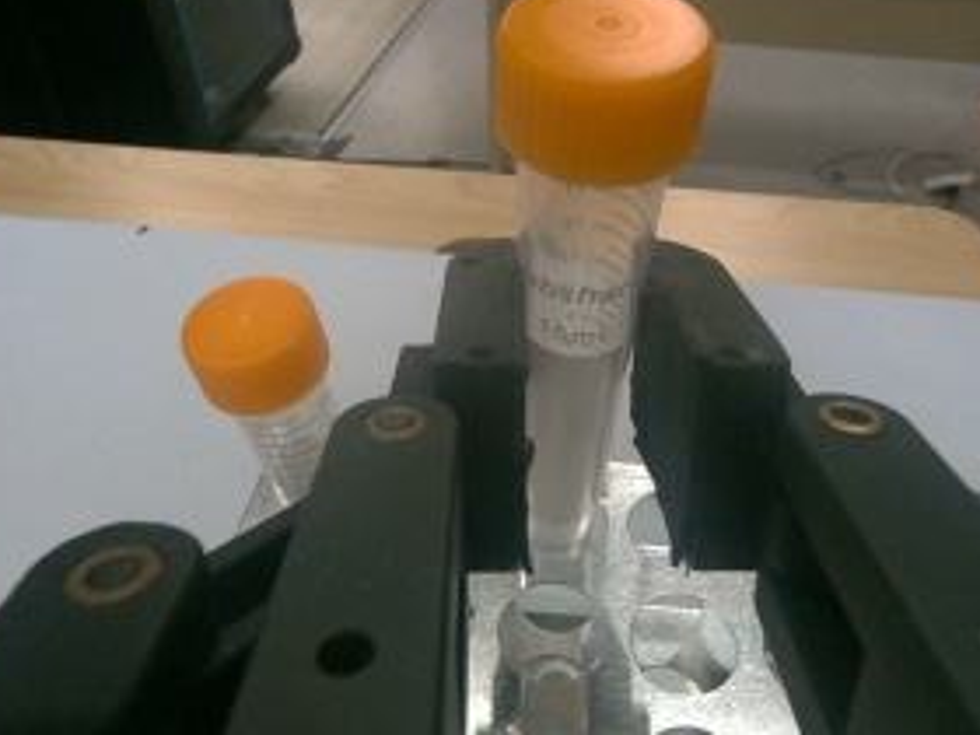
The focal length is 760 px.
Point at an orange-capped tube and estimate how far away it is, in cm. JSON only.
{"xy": [253, 341], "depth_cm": 11.2}
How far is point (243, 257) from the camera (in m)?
0.333
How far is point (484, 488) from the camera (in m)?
0.080
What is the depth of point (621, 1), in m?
0.067
